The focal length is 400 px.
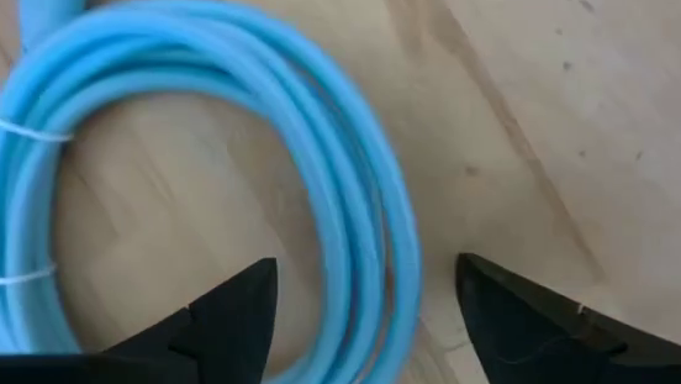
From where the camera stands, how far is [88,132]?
10.7 cm

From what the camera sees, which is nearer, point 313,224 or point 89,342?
point 313,224

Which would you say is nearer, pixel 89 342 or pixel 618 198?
pixel 618 198

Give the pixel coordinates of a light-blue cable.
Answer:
[350, 164]

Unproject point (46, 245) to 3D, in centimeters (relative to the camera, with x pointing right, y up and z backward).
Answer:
(-8.6, -1.6, -11.2)

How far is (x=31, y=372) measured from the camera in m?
0.033

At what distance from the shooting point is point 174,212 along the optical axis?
0.106 m

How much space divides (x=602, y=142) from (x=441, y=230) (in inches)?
1.46

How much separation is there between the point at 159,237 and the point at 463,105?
85 millimetres

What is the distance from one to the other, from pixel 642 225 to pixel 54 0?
0.144 meters

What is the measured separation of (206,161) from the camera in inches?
4.00

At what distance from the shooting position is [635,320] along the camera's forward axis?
0.291ft

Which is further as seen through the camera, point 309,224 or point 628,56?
point 309,224

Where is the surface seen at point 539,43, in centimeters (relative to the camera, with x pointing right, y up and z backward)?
(4.0, 3.0, -8.2)

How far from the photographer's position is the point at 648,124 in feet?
0.263

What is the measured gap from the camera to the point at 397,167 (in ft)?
0.285

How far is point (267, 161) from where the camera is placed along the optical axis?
99mm
